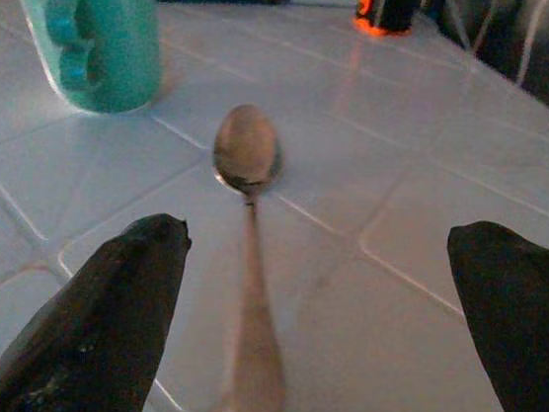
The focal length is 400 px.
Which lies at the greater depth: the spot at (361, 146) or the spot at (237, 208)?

the spot at (361, 146)

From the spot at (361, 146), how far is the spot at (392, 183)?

~44 millimetres

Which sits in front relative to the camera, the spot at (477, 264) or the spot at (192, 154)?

the spot at (477, 264)

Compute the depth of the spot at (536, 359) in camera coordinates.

~66 millimetres

